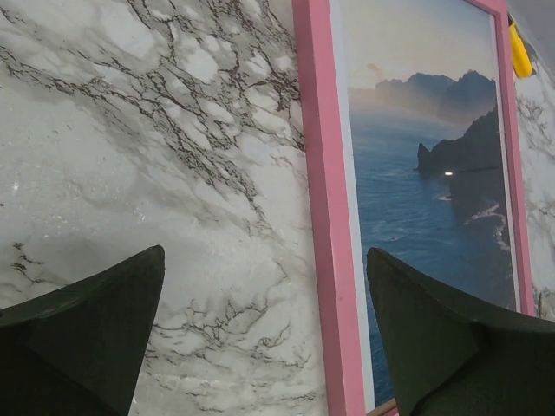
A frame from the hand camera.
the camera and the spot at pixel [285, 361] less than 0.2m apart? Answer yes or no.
no
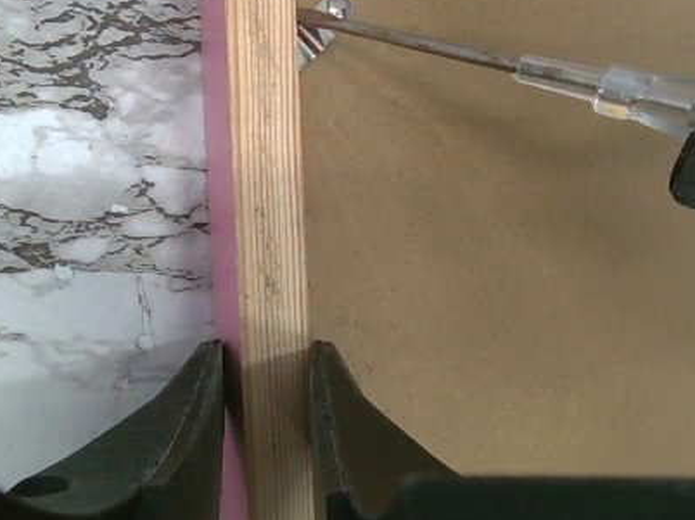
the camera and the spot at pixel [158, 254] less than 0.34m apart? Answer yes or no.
yes
